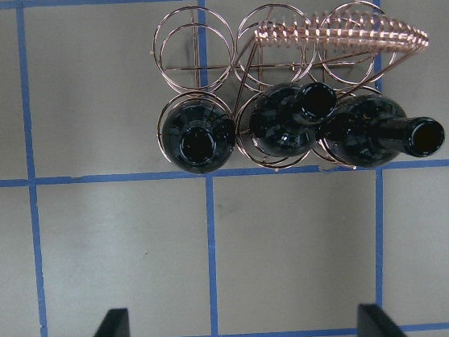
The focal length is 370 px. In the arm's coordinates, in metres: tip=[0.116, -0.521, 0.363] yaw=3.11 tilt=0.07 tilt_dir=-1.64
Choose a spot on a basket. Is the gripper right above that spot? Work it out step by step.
Basket: at (340, 36)
Where the gripper would land: (222, 211)
Offset right in the image ~ 0.053 m
Offset up in the image ~ 0.127 m
Image right, in the arm's axes = (cos(yaw), sin(yaw)) = (cos(3.11), sin(3.11)) = (-1.000, 0.032)
Image up, in the arm's axes = (-sin(yaw), cos(yaw)) = (-0.032, -1.000)
Move = offset right * image right + offset up * image up = 0.053 * (-1.000, 0.032) + 0.127 * (-0.032, -1.000) = (-0.057, -0.125) m
New position = tip + move = (0.116, -0.521) + (-0.057, -0.125) = (0.059, -0.646) m
Distance to move = sqrt((-0.057)**2 + (-0.125)**2) = 0.137 m
Lined up (within 0.02 m)? 0.137 >= 0.02, so no
